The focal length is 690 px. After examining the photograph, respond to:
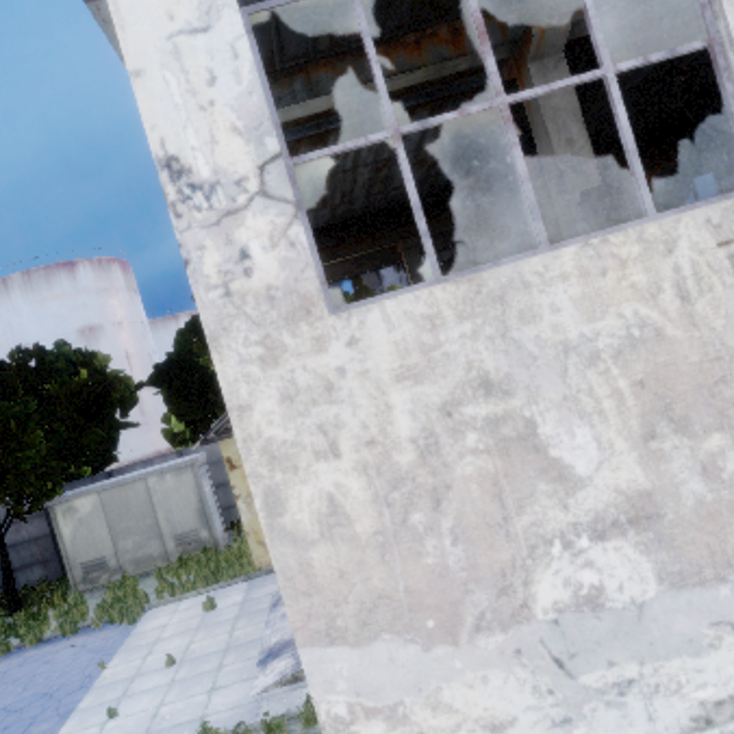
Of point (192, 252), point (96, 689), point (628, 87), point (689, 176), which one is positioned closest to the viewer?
point (192, 252)

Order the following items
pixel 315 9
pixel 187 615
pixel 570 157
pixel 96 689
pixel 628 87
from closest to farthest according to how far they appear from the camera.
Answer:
pixel 570 157
pixel 315 9
pixel 96 689
pixel 187 615
pixel 628 87

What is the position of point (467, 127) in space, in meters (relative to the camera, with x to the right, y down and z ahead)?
(2.54, -6.15, 18.12)

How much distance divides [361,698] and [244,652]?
9.43 meters

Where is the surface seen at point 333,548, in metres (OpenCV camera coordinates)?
(-0.28, 1.45, 5.49)

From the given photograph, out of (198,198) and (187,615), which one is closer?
(198,198)

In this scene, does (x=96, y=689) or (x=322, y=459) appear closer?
(x=322, y=459)

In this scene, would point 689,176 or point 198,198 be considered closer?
point 198,198

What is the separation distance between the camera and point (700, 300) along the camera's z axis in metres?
5.75

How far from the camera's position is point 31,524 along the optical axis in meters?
27.5

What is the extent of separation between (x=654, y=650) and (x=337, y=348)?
138 inches

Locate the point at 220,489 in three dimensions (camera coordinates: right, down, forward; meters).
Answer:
(-6.08, 5.06, 28.11)

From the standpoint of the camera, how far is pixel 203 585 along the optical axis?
64.0ft

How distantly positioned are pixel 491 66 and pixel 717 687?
5.34m

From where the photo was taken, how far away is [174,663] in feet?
47.0

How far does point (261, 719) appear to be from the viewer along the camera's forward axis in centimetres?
1017

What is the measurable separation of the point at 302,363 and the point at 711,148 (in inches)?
812

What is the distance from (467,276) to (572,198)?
12.3 feet

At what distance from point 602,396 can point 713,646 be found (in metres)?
2.18

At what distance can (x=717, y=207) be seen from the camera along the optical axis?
5.77m

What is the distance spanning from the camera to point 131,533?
24.1 metres

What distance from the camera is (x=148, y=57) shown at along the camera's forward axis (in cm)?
546

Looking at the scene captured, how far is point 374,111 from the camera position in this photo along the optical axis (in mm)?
15107
